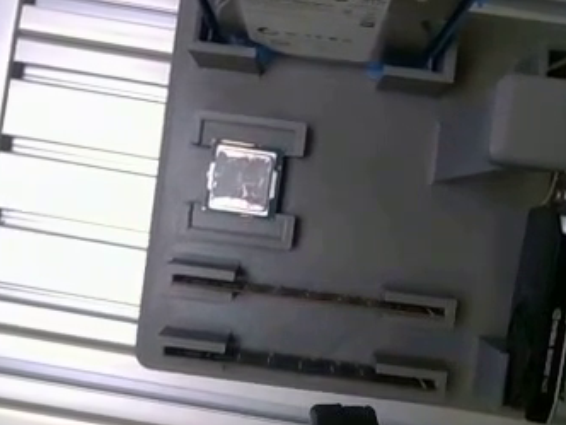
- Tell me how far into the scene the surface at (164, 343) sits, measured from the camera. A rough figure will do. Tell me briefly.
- About 34 cm.
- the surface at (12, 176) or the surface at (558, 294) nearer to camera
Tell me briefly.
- The surface at (558, 294) is in front.
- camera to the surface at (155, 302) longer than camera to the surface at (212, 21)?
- Yes.
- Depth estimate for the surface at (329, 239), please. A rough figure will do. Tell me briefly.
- Approximately 35 cm.
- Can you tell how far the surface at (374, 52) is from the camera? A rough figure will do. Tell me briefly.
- The camera is 32 cm from the surface at (374, 52).
